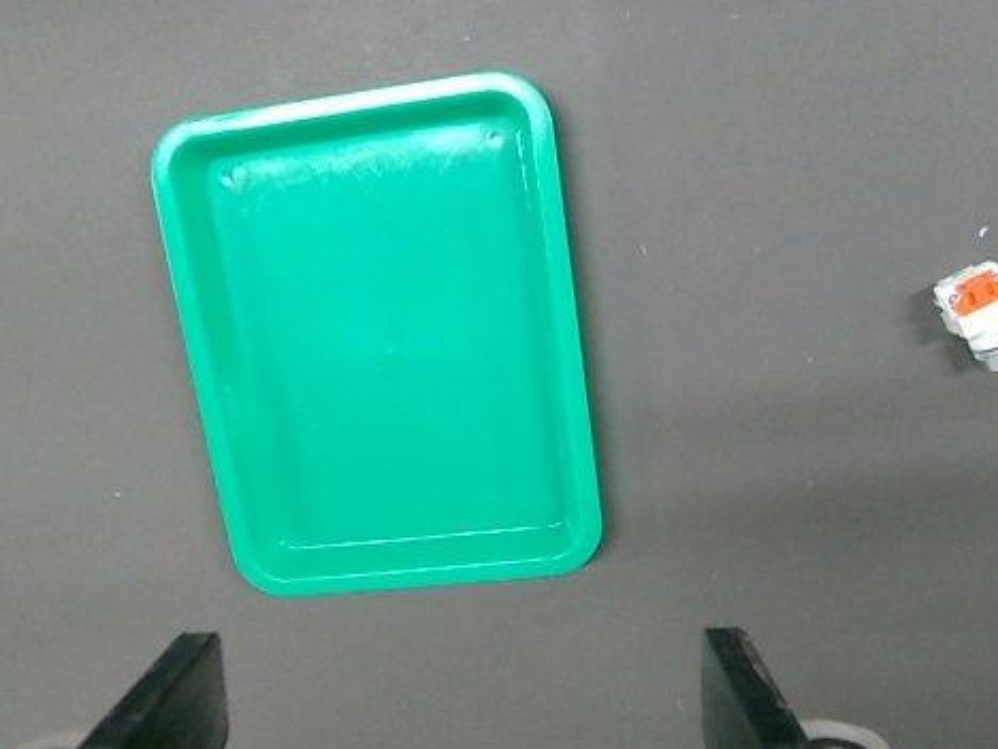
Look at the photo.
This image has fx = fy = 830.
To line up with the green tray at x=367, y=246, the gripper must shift left.
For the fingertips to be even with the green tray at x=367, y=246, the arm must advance 40.7 cm.
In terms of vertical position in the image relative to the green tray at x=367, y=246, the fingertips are further down.
